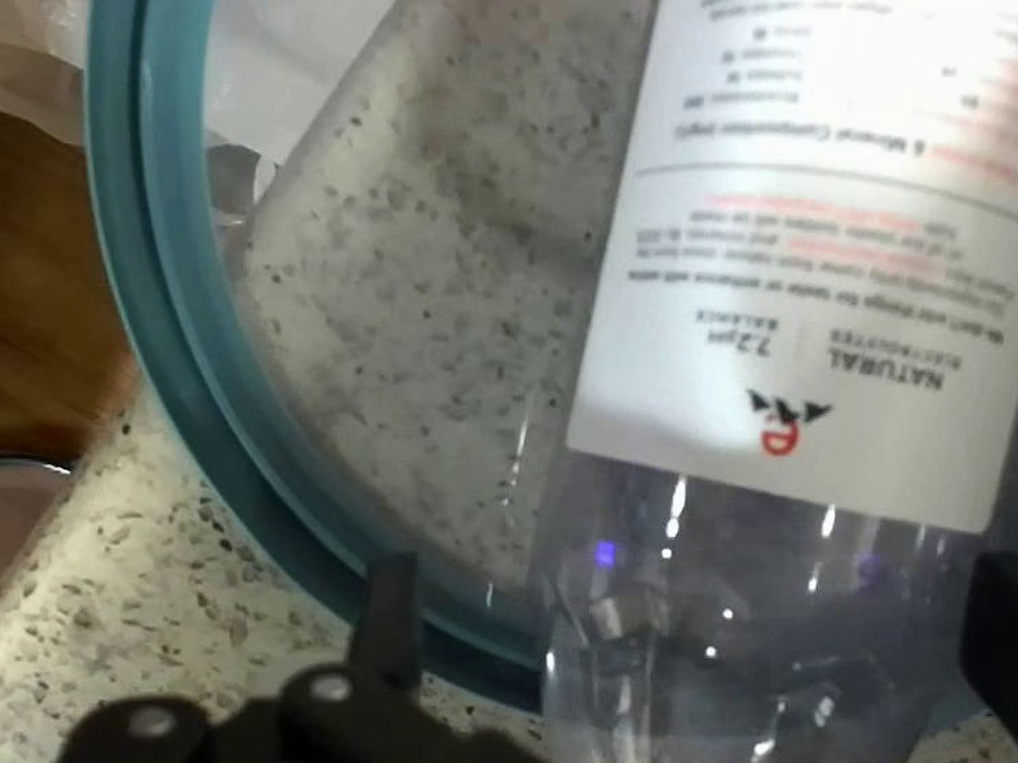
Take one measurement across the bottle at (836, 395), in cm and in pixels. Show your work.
Physical size ≈ 7.1 cm
Opposite edges: (587, 339), (1011, 435)
Size in pixels = √((1011 − 587)² + (435 − 339)²) = 435 px
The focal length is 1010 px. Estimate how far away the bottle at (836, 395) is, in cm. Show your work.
Depth = focal length × physical size ÷ size in pixels = 1010 × 7.1 ÷ 435 = 16.5 cm
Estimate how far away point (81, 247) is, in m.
1.039
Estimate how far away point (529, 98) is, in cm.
22.9
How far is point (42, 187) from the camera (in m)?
1.028
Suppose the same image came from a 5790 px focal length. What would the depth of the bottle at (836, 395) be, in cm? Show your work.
Depth = focal length × physical size ÷ size in pixels = 5790 × 7.1 ÷ 435 = 94.5 cm
